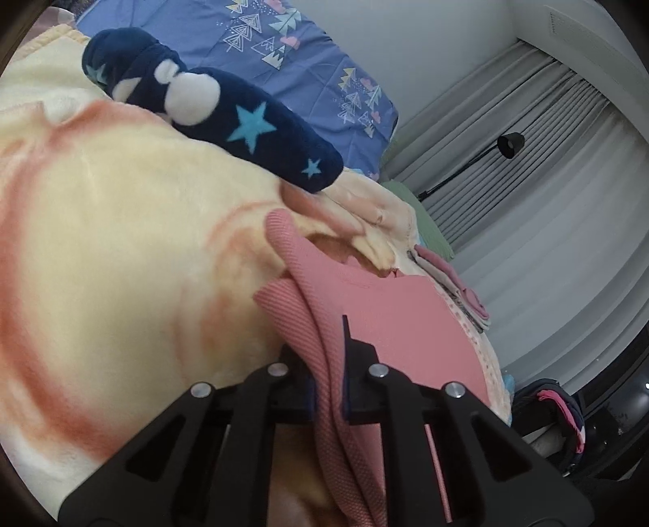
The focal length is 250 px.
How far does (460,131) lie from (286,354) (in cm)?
167.4

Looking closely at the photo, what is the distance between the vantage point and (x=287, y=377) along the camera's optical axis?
7.6 centimetres

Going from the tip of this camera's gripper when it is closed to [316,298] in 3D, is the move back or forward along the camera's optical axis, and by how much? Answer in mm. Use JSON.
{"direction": "back", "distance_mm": 30}

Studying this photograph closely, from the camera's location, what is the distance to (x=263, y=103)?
0.235m

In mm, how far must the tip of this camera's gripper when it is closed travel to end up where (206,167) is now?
149

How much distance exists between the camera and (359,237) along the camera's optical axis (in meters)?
0.323

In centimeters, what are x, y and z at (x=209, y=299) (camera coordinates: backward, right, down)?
(-11.6, -6.0, 2.3)

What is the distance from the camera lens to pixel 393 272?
1.073 ft

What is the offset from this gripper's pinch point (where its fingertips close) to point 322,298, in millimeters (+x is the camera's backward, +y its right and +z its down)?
(28, -1, -16)

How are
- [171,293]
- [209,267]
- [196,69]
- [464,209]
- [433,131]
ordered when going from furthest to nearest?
[433,131] → [464,209] → [196,69] → [209,267] → [171,293]

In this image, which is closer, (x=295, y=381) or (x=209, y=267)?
(x=295, y=381)

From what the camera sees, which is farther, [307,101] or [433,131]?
[433,131]

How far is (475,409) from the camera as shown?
54 mm

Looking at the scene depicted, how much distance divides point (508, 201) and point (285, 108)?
130.6 centimetres

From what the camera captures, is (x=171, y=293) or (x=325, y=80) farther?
(x=325, y=80)

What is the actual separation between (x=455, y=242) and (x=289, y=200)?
120.4 centimetres

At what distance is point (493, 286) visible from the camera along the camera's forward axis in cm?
103.9

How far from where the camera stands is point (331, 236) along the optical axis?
0.856ft

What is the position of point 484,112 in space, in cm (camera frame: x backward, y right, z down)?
(-114.4, 103.3, -92.4)

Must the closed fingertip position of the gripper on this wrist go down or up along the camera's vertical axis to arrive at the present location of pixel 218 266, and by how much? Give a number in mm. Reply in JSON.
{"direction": "up", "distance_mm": 28}

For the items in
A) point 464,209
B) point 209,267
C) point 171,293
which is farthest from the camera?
point 464,209

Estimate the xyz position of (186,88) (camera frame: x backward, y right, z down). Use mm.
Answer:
(-176, -140, -169)

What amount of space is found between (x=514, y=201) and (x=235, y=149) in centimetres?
138.0

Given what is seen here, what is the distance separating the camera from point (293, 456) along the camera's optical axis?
8.2cm

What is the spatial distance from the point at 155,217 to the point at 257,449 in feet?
0.409

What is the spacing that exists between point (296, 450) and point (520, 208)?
4.745ft

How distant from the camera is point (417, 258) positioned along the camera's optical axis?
0.747 meters
